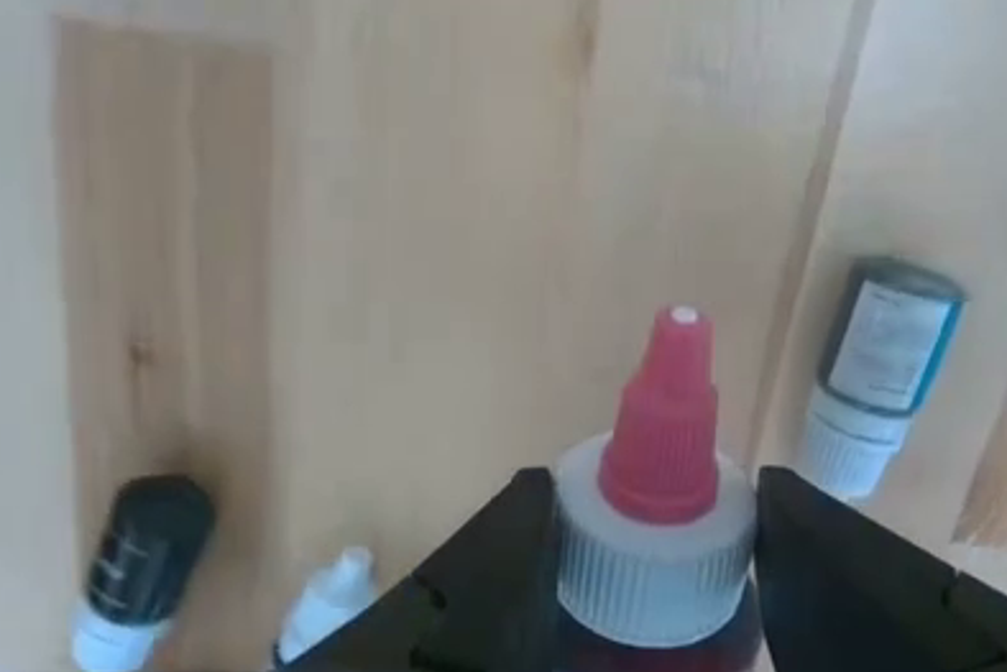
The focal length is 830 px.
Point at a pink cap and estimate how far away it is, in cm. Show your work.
Pixel: (660, 476)
Edges: (619, 415), (716, 415)
Size in pixels = 716 − 619 = 97 px
True size ≈ 1.1 cm
Depth = focal length × true size / size in pixels = 830 × 1.1 / 97 = 9.4 cm
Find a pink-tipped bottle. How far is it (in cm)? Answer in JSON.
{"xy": [660, 619], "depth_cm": 9.3}
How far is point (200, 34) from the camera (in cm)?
13.7
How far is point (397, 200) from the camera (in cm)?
14.6
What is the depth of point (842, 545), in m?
0.081
